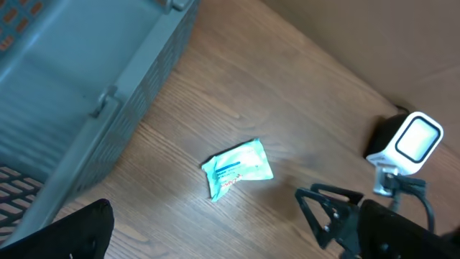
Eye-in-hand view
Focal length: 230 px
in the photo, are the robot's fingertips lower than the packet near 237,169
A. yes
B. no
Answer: A
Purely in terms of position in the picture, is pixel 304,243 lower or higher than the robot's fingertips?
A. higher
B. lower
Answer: B
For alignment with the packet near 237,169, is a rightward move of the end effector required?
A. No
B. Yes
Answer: B
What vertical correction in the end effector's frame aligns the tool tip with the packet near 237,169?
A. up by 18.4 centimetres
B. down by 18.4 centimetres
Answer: B
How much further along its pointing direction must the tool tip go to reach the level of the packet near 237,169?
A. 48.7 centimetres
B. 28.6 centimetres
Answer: B
